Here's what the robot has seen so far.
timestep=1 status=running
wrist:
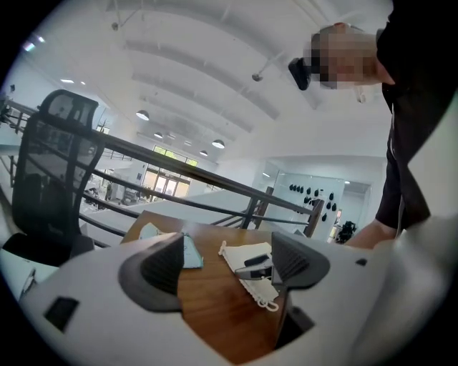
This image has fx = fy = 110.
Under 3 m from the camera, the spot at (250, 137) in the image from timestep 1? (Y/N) N.
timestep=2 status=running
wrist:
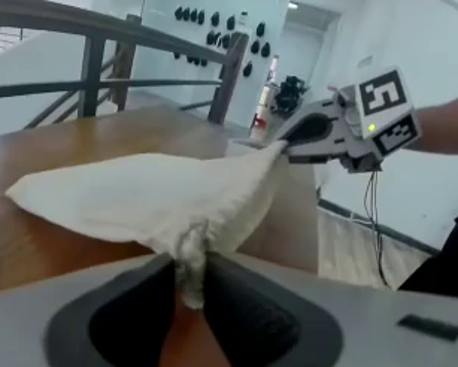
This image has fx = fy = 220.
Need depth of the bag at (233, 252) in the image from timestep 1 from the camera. Close to 0.37 m.
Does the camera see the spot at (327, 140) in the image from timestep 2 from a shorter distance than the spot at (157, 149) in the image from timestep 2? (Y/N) Y.
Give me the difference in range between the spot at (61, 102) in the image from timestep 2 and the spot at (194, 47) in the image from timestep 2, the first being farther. Close to 0.65 m.
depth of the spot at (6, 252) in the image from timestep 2 Roughly 0.16 m.
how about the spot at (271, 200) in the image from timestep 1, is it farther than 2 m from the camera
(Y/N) N.
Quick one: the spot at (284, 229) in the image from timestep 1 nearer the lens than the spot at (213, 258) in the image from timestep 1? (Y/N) N.
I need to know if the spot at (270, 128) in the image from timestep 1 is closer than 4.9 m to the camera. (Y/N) Y.
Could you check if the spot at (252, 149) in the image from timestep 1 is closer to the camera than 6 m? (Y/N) Y.
